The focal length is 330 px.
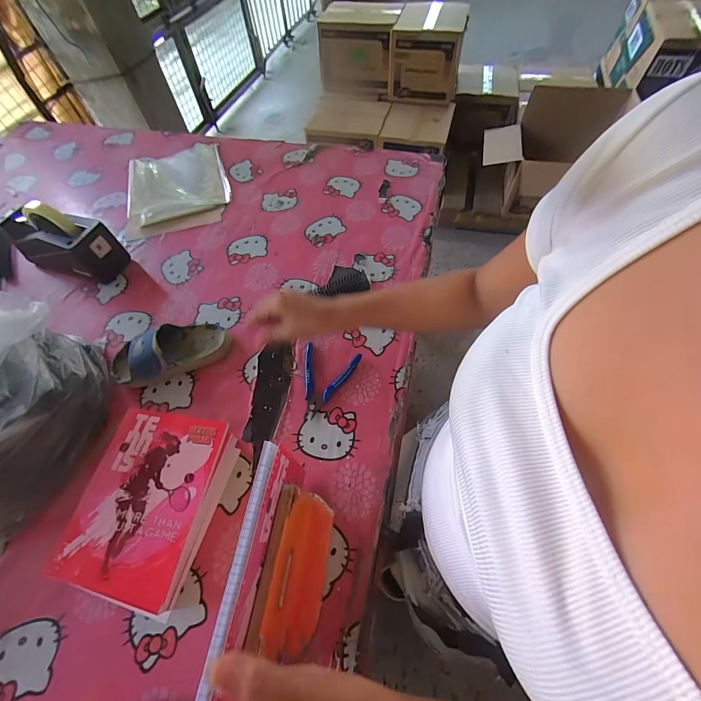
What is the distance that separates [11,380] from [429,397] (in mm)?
1284

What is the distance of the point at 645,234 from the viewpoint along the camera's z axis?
0.157 meters

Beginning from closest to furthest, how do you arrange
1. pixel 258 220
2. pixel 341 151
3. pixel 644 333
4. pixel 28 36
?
1. pixel 644 333
2. pixel 258 220
3. pixel 341 151
4. pixel 28 36

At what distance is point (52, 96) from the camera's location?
1.544 m

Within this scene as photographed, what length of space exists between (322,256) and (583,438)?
546mm

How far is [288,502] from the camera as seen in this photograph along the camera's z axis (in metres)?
0.323

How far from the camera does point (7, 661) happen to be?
0.358 metres

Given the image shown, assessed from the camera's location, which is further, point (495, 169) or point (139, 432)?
point (495, 169)

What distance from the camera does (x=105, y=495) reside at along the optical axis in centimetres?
40.5

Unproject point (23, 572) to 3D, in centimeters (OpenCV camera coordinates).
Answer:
(-39.5, 26.7, 39.8)

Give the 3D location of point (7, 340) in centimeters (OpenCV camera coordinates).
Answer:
(-41.6, -1.2, 39.9)

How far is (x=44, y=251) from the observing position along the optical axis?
0.583 m

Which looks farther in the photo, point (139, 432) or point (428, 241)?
point (428, 241)

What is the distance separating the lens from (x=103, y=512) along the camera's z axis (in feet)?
1.300

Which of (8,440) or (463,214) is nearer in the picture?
(8,440)

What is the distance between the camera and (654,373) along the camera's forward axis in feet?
0.474

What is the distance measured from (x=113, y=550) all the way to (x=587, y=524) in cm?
46.3

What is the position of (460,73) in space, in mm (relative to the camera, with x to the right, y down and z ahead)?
(607, -1522, 1811)

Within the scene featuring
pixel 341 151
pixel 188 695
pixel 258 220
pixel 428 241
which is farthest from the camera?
pixel 341 151

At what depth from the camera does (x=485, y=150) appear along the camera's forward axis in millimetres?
1538

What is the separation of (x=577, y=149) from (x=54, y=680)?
7.492 ft

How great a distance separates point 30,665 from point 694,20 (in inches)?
107.87

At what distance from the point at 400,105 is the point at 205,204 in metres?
1.533
